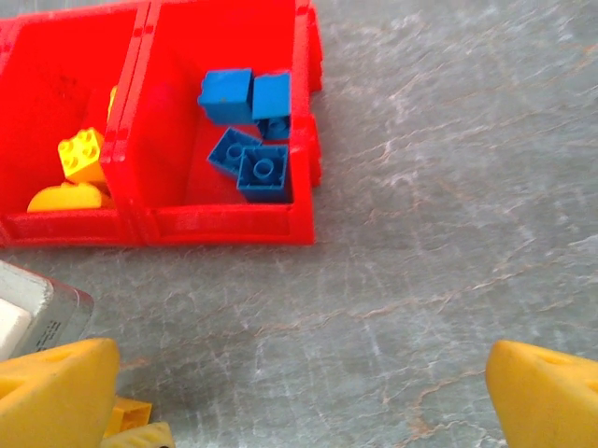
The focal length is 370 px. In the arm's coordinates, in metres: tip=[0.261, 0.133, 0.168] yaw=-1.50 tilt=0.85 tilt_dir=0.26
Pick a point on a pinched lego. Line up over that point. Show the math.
Pinched lego: at (79, 151)
Spot straight below the gripper: (354, 363)
Offset right in the picture ≈ -0.199 m
Offset up in the picture ≈ 0.151 m
Picture right, in the arm's axes = (cos(yaw), sin(yaw)) = (cos(-1.50), sin(-1.50)) = (0.071, -0.997)
Picture up, in the arm's axes = (-sin(yaw), cos(yaw)) = (0.997, 0.071)
Move = offset right × picture right + offset up × picture up = -0.199 × (0.071, -0.997) + 0.151 × (0.997, 0.071) = (0.136, 0.209) m
Target = tip + move = (0.261, 0.133) + (0.136, 0.209) = (0.397, 0.342) m
Length of the move = √(0.136² + 0.209²) = 0.249 m
Already lined up (within 0.02 m)? 0.249 ≥ 0.02, so no
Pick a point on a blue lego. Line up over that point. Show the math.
Blue lego: at (225, 98)
Spot straight below the gripper: (354, 363)
Offset right in the picture ≈ -0.086 m
Offset up in the picture ≈ 0.191 m
Picture right, in the arm's axes = (cos(yaw), sin(yaw)) = (cos(-1.50), sin(-1.50)) = (0.071, -0.997)
Picture up, in the arm's axes = (-sin(yaw), cos(yaw)) = (0.997, 0.071)
Move = offset right × picture right + offset up × picture up = -0.086 × (0.071, -0.997) + 0.191 × (0.997, 0.071) = (0.184, 0.099) m
Target = tip + move = (0.261, 0.133) + (0.184, 0.099) = (0.445, 0.232) m
Length of the move = √(0.184² + 0.099²) = 0.209 m
Already lined up (within 0.02 m)? 0.209 ≥ 0.02, so no
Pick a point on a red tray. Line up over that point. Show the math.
Red tray: at (63, 60)
Spot straight below the gripper: (354, 363)
Offset right in the picture ≈ -0.234 m
Offset up in the picture ≈ 0.244 m
Picture right, in the arm's axes = (cos(yaw), sin(yaw)) = (cos(-1.50), sin(-1.50)) = (0.071, -0.997)
Picture up, in the arm's axes = (-sin(yaw), cos(yaw)) = (0.997, 0.071)
Move = offset right × picture right + offset up × picture up = -0.234 × (0.071, -0.997) + 0.244 × (0.997, 0.071) = (0.227, 0.251) m
Target = tip + move = (0.261, 0.133) + (0.227, 0.251) = (0.488, 0.384) m
Length of the move = √(0.227² + 0.251²) = 0.338 m
Already lined up (within 0.02 m)? 0.338 ≥ 0.02, so no
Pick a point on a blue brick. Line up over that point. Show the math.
Blue brick: at (225, 156)
Spot straight below the gripper: (354, 363)
Offset right in the picture ≈ -0.091 m
Offset up in the picture ≈ 0.151 m
Picture right, in the arm's axes = (cos(yaw), sin(yaw)) = (cos(-1.50), sin(-1.50)) = (0.071, -0.997)
Picture up, in the arm's axes = (-sin(yaw), cos(yaw)) = (0.997, 0.071)
Move = offset right × picture right + offset up × picture up = -0.091 × (0.071, -0.997) + 0.151 × (0.997, 0.071) = (0.144, 0.101) m
Target = tip + move = (0.261, 0.133) + (0.144, 0.101) = (0.405, 0.234) m
Length of the move = √(0.144² + 0.101²) = 0.176 m
Already lined up (within 0.02 m)? 0.176 ≥ 0.02, so no
